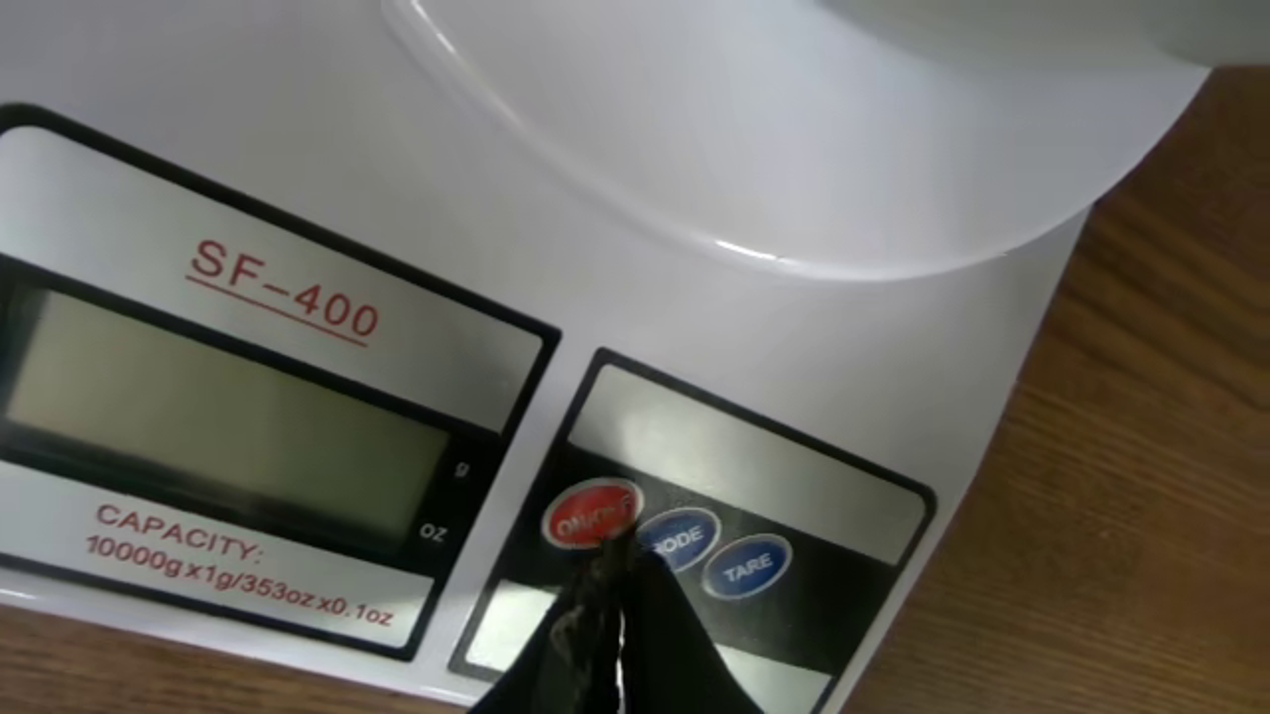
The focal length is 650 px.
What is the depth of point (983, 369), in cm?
11.1
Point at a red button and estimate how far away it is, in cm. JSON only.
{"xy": [592, 512], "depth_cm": 9.9}
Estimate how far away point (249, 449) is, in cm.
8.5
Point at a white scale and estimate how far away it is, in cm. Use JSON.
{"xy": [346, 415], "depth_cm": 8.7}
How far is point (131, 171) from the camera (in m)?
0.075
